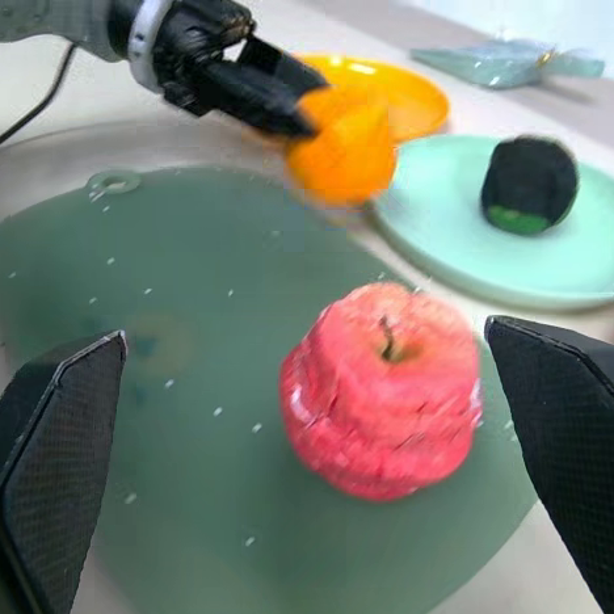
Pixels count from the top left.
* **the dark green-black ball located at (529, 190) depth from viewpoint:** 32.8 centimetres.
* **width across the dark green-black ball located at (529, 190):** 5.7 centimetres.
